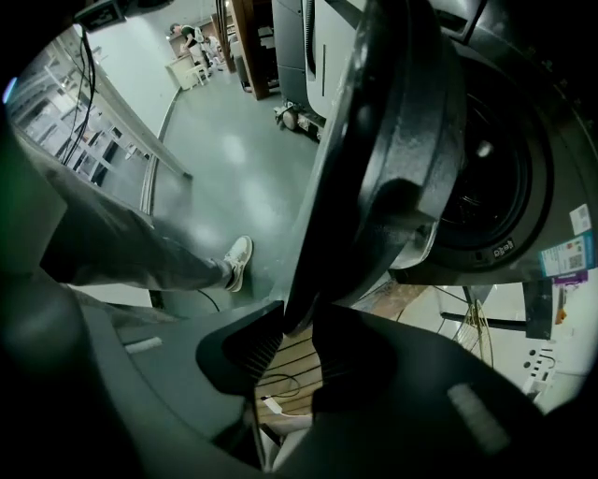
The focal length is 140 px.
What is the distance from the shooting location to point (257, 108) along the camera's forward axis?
3.463ft

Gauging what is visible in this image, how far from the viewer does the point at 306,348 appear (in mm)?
611

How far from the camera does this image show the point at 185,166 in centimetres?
88.9

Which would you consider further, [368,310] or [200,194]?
[200,194]

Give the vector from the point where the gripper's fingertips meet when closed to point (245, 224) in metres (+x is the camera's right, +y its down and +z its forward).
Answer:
(-0.287, -0.101, 0.617)

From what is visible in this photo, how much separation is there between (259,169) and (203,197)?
40.6 centimetres

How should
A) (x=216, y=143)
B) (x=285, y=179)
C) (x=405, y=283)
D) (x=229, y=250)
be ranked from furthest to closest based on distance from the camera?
(x=216, y=143) > (x=285, y=179) > (x=229, y=250) > (x=405, y=283)

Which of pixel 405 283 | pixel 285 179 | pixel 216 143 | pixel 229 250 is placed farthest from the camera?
pixel 216 143

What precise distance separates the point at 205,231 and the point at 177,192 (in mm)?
462

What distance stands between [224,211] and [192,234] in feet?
0.823

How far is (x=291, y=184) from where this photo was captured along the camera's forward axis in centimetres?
78.1

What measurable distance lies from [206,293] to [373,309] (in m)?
0.832

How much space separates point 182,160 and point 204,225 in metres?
0.749

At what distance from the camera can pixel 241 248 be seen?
0.637m

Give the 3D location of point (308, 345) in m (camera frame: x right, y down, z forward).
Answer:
(0.044, 0.581, 0.614)

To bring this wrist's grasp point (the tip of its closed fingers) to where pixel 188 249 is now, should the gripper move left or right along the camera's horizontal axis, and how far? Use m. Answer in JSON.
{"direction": "left", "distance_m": 0.651}

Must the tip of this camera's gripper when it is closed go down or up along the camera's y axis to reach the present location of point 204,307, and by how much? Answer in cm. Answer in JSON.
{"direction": "down", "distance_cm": 34.4}

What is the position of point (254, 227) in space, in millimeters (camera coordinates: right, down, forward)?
(-238, -28, 716)

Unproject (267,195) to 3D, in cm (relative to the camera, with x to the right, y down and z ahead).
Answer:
(-18.3, -21.4, 76.8)

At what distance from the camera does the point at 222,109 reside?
3.665 feet

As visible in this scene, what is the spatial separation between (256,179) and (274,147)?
0.286 meters

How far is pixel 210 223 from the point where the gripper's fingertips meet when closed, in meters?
0.820

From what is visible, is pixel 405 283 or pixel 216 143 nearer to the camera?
pixel 405 283

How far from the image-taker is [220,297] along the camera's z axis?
0.623 metres

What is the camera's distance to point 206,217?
2.459 ft

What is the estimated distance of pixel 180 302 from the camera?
622 millimetres
